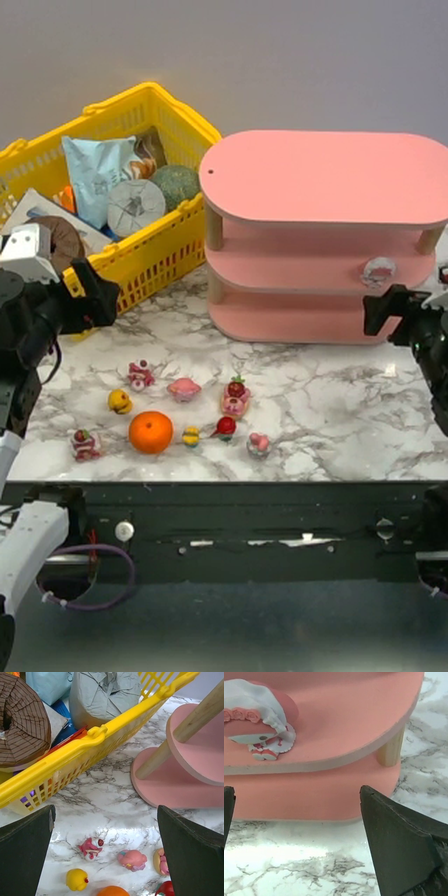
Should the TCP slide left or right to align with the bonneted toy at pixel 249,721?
left

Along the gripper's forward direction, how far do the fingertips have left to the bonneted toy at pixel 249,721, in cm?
1.7

